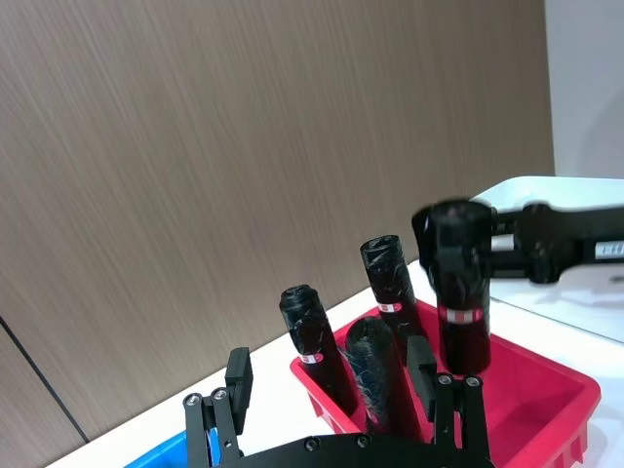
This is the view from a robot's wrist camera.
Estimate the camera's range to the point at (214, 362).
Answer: Roughly 57.5 centimeters from the viewpoint.
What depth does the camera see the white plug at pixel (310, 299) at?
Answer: I can't answer that: there isn't a white plug in the photo.
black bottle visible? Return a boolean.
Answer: True
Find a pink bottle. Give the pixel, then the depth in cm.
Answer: I'd need a view that shows the pink bottle, and this one doesn't.
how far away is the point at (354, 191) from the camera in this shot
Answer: I'd say 63.2 centimeters.
